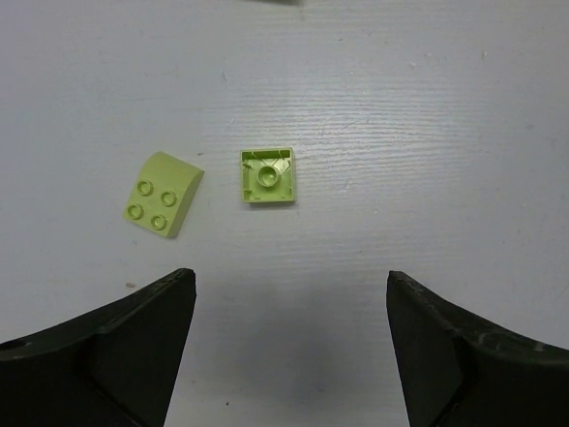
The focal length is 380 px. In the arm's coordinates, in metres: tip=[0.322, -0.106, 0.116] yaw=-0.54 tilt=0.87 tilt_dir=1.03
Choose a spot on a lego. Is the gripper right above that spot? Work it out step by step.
Lego: at (168, 181)
Going straight down, the gripper lands at: (296, 258)
Offset right in the image ≈ -0.078 m
Offset up in the image ≈ 0.049 m
Image right, in the arm's axes = (cos(yaw), sin(yaw)) = (cos(-0.54), sin(-0.54)) = (0.858, -0.514)
Image up, in the arm's axes = (-sin(yaw), cos(yaw)) = (0.514, 0.858)
Move = offset right × image right + offset up × image up = -0.078 × (0.858, -0.514) + 0.049 × (0.514, 0.858) = (-0.042, 0.082) m
Goal = tip + move = (0.322, -0.106) + (-0.042, 0.082) = (0.280, -0.024) m
Distance to move = √((-0.042)² + 0.082²) = 0.092 m
Lined up (within 0.02 m)? 0.092 ≥ 0.02, so no
